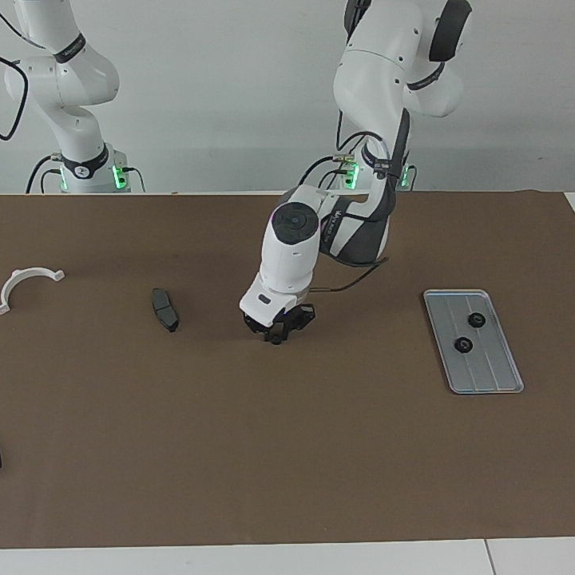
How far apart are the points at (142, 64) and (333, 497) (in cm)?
143.1
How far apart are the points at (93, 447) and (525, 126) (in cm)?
193.3
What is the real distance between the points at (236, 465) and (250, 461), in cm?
2.5
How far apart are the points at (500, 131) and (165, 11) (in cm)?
132.2
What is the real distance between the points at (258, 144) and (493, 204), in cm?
94.7
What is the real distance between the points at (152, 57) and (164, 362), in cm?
111.1
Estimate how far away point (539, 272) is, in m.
1.114
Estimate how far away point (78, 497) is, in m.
0.816
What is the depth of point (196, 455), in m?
0.859
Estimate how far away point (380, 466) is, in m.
0.854
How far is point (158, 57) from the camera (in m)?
1.603
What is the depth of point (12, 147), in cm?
185.3
